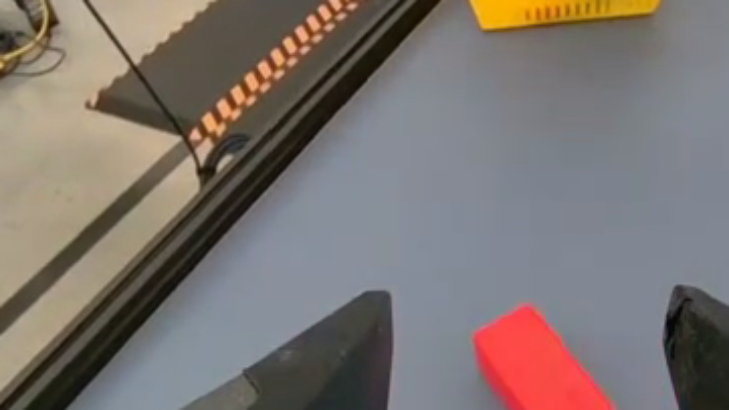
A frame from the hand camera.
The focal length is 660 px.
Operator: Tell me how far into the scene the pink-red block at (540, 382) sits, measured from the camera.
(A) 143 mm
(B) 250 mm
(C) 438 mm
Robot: (B)
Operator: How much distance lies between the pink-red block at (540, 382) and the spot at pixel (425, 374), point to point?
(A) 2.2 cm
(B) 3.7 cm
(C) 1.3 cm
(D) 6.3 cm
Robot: (D)
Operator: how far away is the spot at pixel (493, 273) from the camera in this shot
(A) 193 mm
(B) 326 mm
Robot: (B)
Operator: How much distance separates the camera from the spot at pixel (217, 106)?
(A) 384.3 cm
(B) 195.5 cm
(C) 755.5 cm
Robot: (B)
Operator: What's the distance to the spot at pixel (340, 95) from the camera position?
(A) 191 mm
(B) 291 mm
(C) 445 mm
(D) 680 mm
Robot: (C)
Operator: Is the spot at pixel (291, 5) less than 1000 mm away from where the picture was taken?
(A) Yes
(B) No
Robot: (B)
